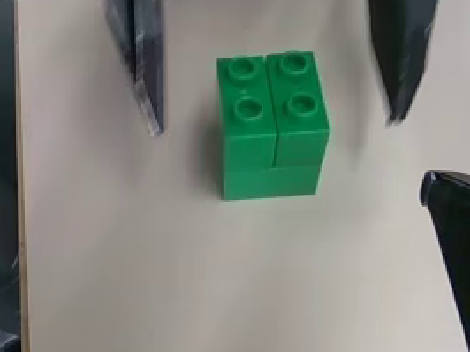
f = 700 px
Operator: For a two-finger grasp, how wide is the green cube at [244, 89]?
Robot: 0.015 m
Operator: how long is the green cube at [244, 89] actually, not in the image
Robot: 0.034 m
